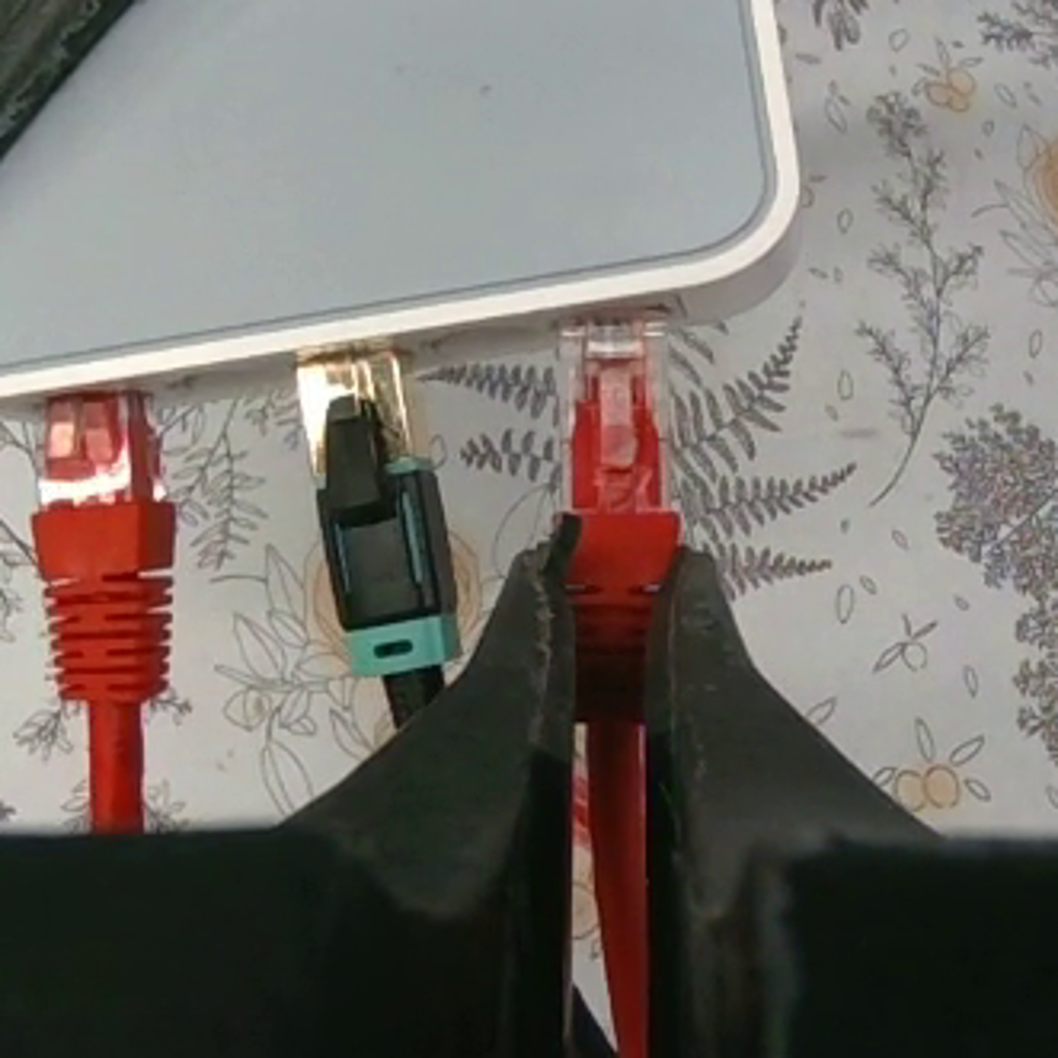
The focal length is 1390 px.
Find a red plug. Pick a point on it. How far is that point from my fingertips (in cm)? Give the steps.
Where the fingertips would meet: at (612, 585), depth ≈ 14.9 cm
Red plug: at (103, 525), depth ≈ 14.3 cm
Forward = object depth - fingertip depth = 14.3 - 14.9 = -0.6 cm
Right of the fingertips ≈ -5.3 cm
Down from the fingertips ≈ -0.7 cm
Distance = √(forward² + right² + down²) = √((-0.6)² + (-5.3)² + (-0.7)²) = 5.4 cm
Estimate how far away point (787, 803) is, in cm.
8.2
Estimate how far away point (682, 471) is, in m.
0.34
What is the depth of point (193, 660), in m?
0.30
